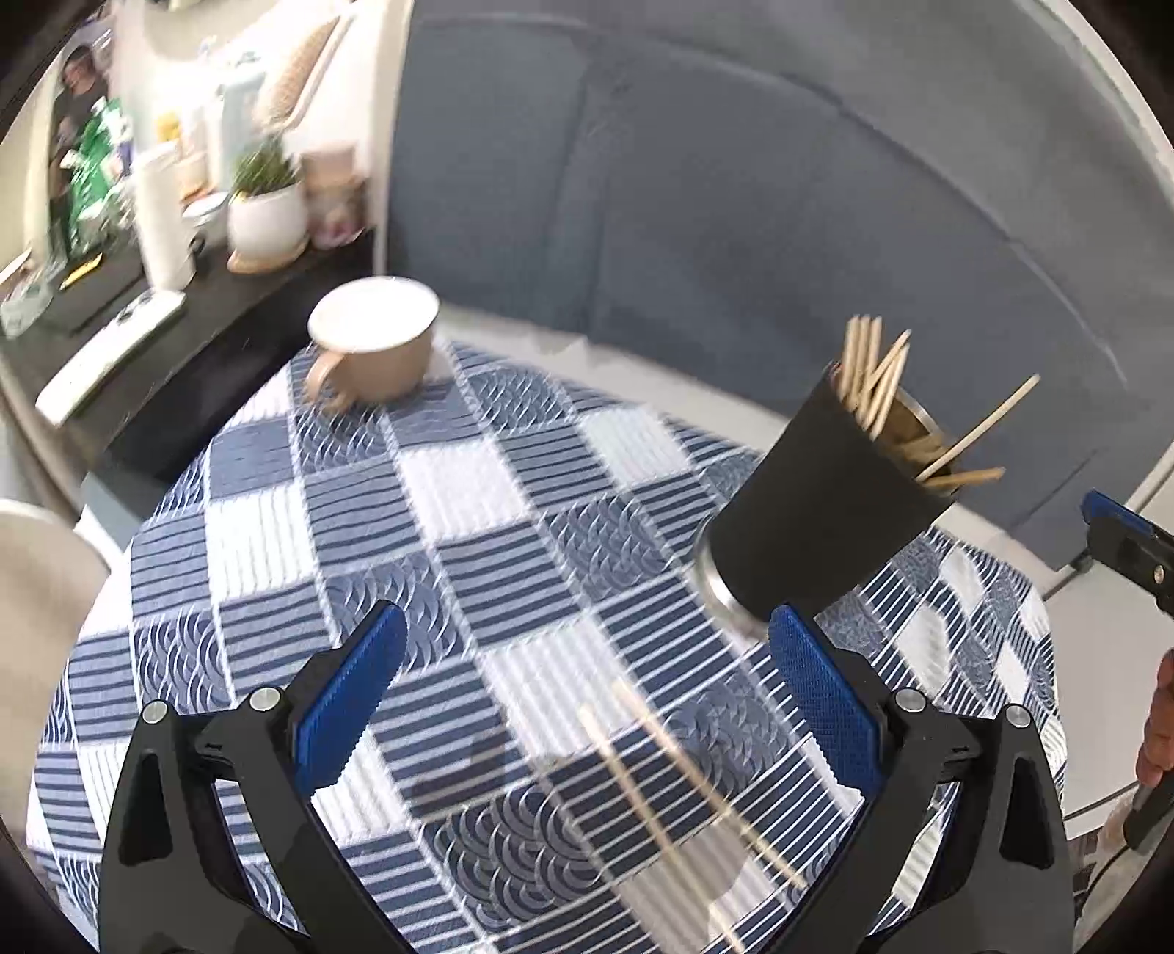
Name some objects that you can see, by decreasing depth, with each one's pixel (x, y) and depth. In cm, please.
1. beige mug: [373, 335], 28.5 cm
2. potted green plant: [268, 215], 27.0 cm
3. wooden chopstick: [879, 414], 23.9 cm
4. wooden chopstick: [627, 696], 23.7 cm
5. wooden chopstick: [599, 737], 21.7 cm
6. black cylindrical container: [827, 507], 20.9 cm
7. wooden chopstick: [971, 478], 17.9 cm

